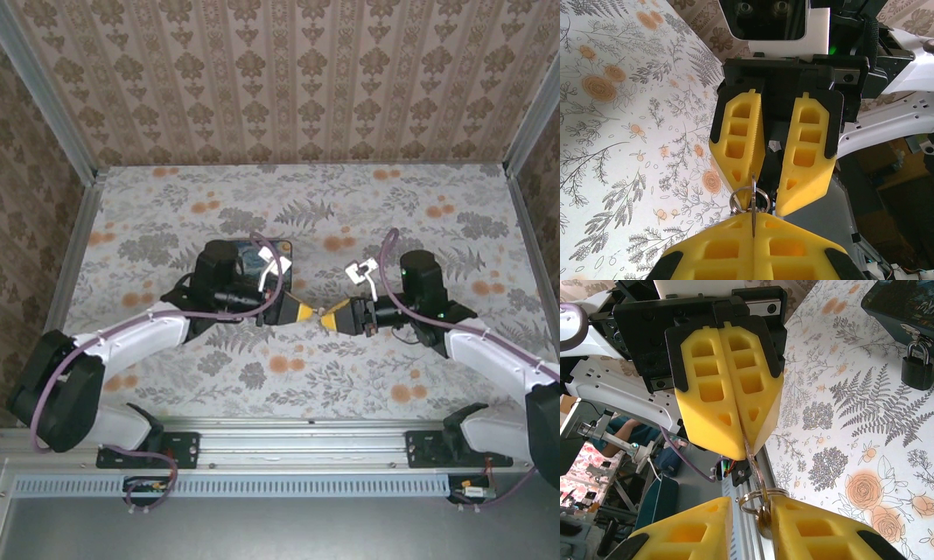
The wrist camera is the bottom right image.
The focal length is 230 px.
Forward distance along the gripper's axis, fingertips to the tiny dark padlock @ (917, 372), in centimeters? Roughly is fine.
16 centimeters
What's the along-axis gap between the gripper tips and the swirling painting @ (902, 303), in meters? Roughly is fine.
0.18 meters
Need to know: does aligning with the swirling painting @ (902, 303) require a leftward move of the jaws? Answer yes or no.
no
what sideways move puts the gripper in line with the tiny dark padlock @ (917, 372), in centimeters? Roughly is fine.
right by 17 centimeters
